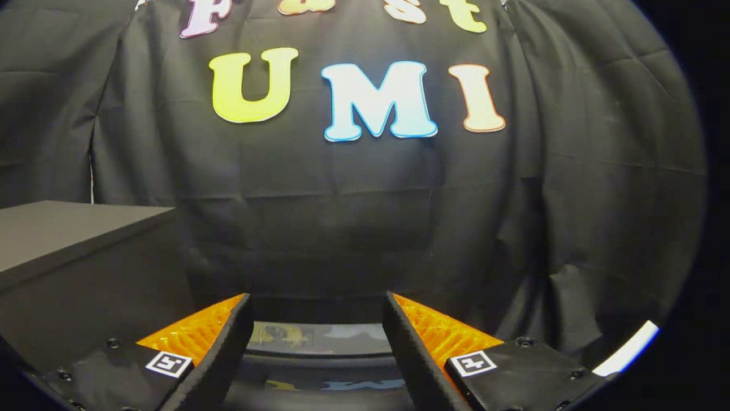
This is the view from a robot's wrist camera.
Input: In three-dimensional space, how far apart are the point at (451, 190) and the point at (417, 296)? I need it in millimetres.
Output: About 422 millimetres
Input: If I drew a straight line from the point at (382, 215) to the point at (275, 110), how long would it be? I need it in millimetres.
Output: About 517 millimetres
Input: What's the depth of the point at (374, 149) in this frame? I need it in millimetres.
Output: About 800 millimetres
Input: Checking: how far is the point at (417, 296) from my camera right now? I need it in millimetres.
Output: About 865 millimetres
Input: What distance separates the point at (403, 179) from the point at (374, 149)? I need it in millimetres.
Output: About 141 millimetres
Input: Depth estimate for the point at (381, 190), please. I need it in millimetres.
Output: About 812 millimetres
